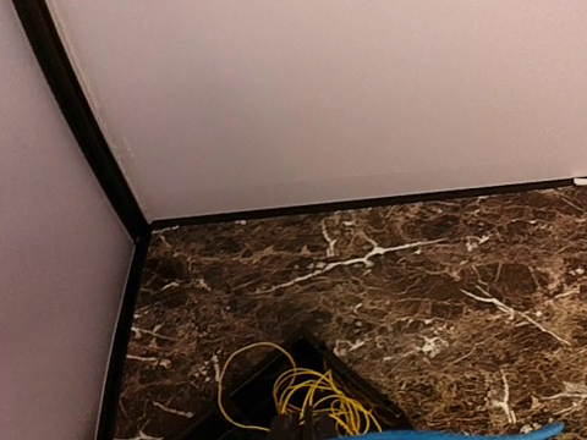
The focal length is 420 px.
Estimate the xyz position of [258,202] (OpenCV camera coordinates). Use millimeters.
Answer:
(-57, -29, 684)

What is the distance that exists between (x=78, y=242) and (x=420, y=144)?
1.690ft

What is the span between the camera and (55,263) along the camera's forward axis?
1.549ft

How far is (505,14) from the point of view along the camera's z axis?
1.460 feet

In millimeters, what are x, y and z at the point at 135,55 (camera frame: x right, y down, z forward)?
(-203, -209, 482)

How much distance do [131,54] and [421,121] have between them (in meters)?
0.41

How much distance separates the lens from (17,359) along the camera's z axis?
0.37 m

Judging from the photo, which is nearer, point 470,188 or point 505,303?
point 505,303

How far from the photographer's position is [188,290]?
1.913ft

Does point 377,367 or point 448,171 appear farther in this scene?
point 448,171

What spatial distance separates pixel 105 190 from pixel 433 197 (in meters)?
0.52

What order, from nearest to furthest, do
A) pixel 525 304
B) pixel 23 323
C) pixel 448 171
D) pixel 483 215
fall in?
pixel 23 323, pixel 525 304, pixel 483 215, pixel 448 171

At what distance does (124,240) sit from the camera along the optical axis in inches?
26.58

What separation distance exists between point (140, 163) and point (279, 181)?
0.721 ft

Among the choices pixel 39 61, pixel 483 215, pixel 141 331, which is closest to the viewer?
pixel 39 61

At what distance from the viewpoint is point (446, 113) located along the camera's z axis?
0.56m

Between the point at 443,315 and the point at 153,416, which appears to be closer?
the point at 153,416

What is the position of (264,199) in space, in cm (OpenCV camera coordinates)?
(-4.7, -3.3, 67.9)

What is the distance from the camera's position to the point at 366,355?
1.601ft

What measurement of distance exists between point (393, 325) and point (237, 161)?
0.32 meters

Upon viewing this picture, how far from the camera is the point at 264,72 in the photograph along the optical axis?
1.683 feet

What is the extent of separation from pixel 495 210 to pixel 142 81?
0.56m

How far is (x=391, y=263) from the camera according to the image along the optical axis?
57.3 centimetres
